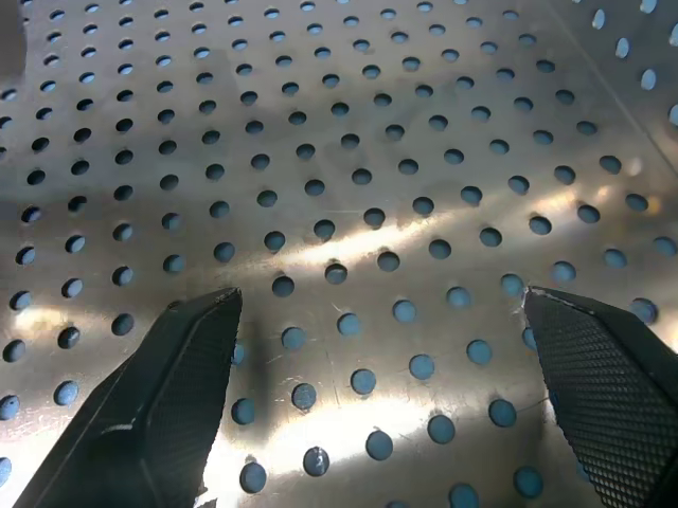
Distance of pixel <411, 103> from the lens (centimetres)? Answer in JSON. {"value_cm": 15.5}
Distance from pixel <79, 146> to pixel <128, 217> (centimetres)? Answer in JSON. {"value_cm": 4.2}
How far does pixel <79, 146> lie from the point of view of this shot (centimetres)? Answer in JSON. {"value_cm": 15.5}
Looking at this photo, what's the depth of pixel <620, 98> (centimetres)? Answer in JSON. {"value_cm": 15.2}
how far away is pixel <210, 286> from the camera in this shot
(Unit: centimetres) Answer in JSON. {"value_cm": 12.6}
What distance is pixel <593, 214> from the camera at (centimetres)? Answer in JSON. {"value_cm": 13.1}
